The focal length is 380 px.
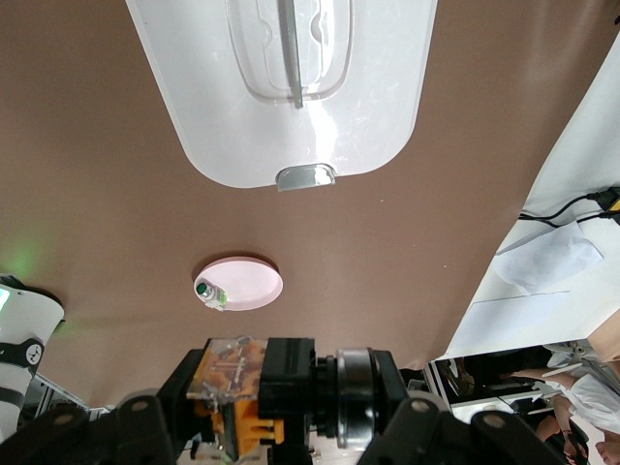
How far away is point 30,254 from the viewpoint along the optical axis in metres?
0.663

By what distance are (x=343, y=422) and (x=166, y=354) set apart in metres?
1.016

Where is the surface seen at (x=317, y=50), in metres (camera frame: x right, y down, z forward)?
(0.004, -0.157, 0.315)

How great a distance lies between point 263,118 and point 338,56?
0.290 ft

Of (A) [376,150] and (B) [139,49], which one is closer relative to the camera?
(A) [376,150]

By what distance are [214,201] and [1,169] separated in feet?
0.975

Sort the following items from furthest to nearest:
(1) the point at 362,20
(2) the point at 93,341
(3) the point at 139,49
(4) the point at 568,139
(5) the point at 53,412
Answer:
(2) the point at 93,341, (4) the point at 568,139, (3) the point at 139,49, (1) the point at 362,20, (5) the point at 53,412

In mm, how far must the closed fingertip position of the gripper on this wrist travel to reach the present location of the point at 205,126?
267

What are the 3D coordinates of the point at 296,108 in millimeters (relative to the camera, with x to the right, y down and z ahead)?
(-15, -119, 347)

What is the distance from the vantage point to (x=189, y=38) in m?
0.294

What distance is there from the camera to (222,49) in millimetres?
304

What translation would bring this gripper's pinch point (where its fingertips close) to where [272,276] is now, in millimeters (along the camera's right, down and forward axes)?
(-74, 21, 623)

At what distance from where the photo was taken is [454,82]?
0.520 metres

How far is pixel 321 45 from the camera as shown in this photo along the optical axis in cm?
31.2

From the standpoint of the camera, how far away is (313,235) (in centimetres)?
72.7

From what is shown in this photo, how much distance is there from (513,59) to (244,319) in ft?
2.492

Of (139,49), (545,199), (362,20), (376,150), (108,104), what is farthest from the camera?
(545,199)

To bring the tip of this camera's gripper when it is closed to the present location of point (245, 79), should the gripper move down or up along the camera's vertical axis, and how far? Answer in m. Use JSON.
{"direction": "up", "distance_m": 0.199}

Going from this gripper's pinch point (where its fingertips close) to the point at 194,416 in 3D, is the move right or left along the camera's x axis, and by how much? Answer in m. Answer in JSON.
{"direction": "left", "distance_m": 0.032}

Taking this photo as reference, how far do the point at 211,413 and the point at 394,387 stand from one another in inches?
2.43

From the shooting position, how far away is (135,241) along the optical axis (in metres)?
0.673

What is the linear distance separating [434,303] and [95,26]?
918 millimetres

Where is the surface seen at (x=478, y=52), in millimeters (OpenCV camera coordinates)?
(218, -243, 492)

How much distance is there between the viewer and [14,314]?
0.699m

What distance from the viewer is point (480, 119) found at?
0.572 meters

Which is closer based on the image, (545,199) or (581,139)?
(581,139)

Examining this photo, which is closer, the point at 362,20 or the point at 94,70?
the point at 362,20
